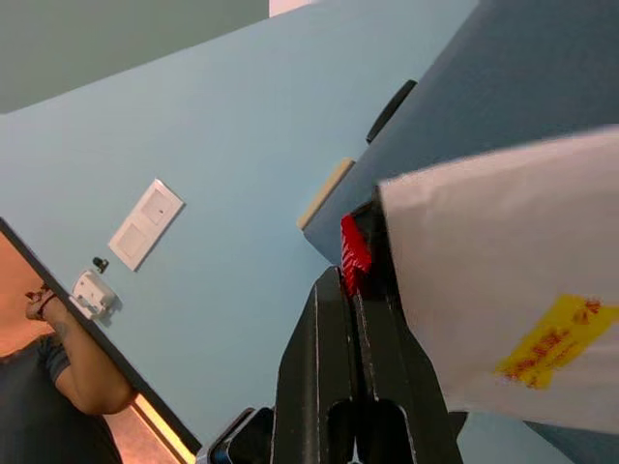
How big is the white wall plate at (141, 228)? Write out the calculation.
Real span ≈ 17.3 cm
Endpoints: (120, 259), (170, 190)
Apparent span = sqrt((170 - 120)^2 + (259 - 190)^2) = 85 px
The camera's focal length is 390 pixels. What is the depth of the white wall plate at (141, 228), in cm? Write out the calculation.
Distance = focal length * real span / apparent span = 390 * 17.3 / 85 = 79.4 cm
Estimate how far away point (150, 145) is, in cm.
80.0
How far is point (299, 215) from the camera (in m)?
0.71
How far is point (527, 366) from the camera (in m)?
0.12
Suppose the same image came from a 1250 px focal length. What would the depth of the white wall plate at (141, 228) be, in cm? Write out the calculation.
Distance = focal length * real span / apparent span = 1250 * 17.3 / 85 = 254.4 cm
